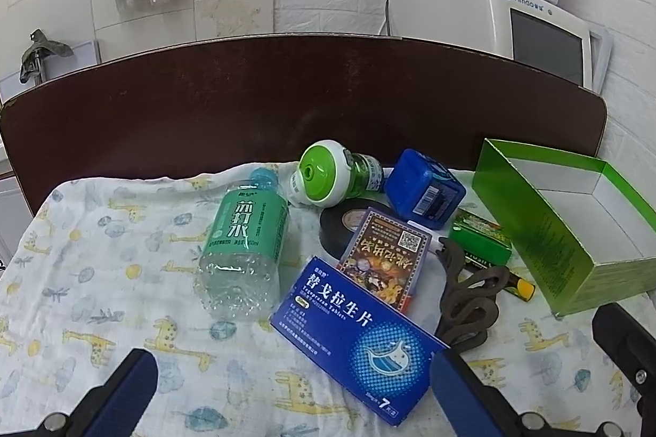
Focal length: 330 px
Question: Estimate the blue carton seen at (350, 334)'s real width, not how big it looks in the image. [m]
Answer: 0.054

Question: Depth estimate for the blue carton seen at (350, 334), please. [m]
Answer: 0.188

